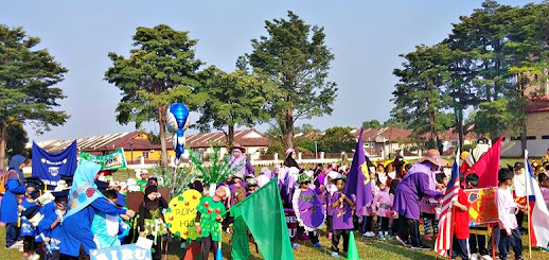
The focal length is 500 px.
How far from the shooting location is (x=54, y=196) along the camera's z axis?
8220 mm

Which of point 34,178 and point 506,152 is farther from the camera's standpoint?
point 506,152

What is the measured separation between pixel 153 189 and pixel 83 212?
182 centimetres

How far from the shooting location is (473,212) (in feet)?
27.5

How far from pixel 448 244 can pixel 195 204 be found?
4.32 meters

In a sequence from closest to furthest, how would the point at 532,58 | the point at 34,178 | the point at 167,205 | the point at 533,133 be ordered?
the point at 167,205
the point at 34,178
the point at 532,58
the point at 533,133

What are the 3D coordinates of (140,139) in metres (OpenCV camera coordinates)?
(-21.09, 1.51, 78.66)

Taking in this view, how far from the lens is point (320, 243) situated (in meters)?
10.8

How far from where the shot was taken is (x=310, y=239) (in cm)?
1111

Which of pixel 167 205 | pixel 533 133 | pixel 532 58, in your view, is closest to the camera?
pixel 167 205

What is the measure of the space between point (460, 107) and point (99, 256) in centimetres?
4625

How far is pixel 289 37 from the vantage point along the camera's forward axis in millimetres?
52181

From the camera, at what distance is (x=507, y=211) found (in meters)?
8.07

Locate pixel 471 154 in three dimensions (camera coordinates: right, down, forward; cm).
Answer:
(466, 58, 1182)

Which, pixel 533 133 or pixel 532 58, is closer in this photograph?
pixel 532 58

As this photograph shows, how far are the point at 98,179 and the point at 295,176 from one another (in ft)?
16.0

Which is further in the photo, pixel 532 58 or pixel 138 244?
pixel 532 58

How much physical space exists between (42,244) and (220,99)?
39169 millimetres

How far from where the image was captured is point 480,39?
48498 millimetres

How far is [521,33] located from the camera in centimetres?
4603

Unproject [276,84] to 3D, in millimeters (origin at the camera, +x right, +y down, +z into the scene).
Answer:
(158, -4566, 50233)

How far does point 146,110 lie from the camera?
44.7 meters

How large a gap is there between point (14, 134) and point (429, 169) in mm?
56968
